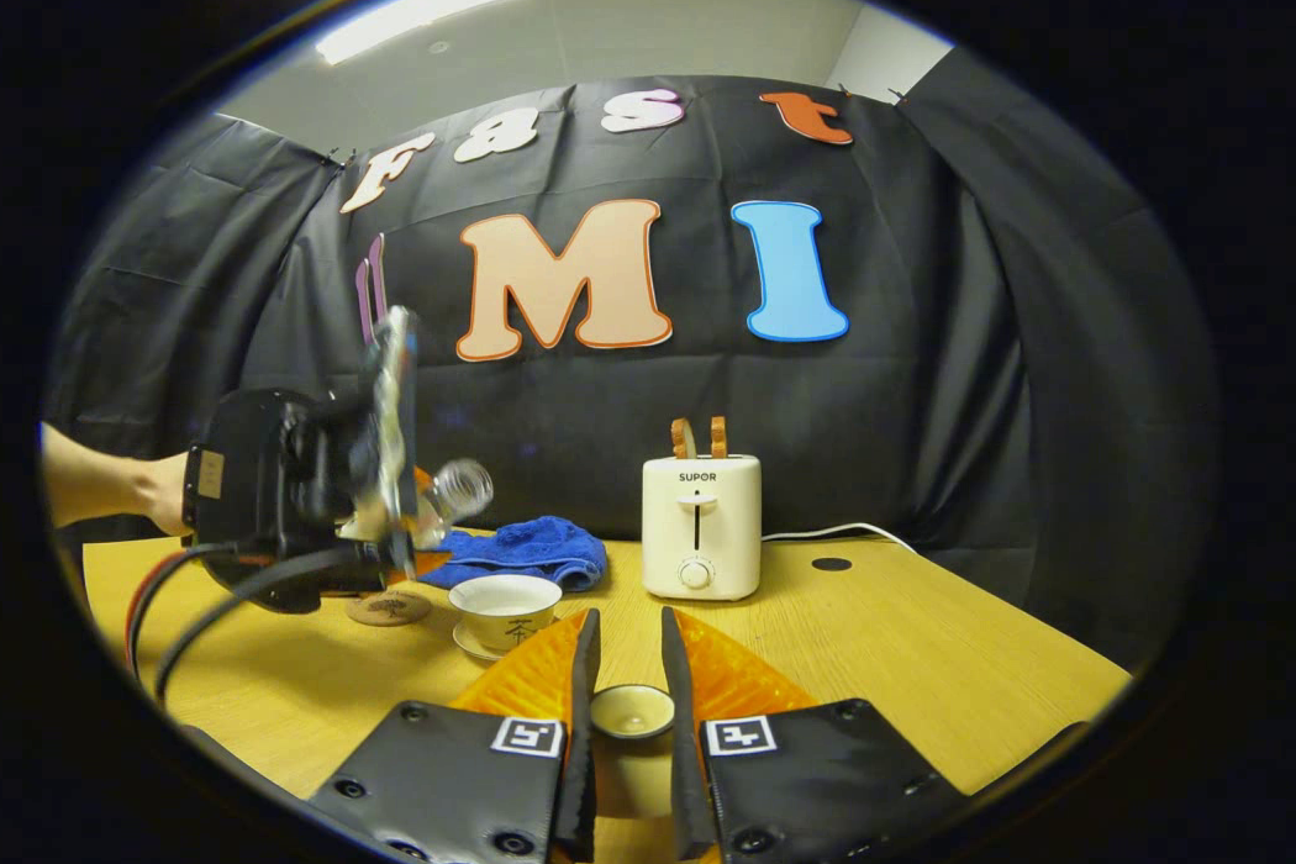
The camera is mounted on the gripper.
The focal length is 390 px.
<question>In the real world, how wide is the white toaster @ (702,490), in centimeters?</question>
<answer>12.5 centimeters</answer>
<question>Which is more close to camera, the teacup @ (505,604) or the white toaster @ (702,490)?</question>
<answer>the teacup</answer>
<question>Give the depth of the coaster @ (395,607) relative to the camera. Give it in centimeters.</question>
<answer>32.2 centimeters</answer>
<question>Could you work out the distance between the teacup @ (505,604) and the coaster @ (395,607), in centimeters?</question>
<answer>15.2 centimeters</answer>
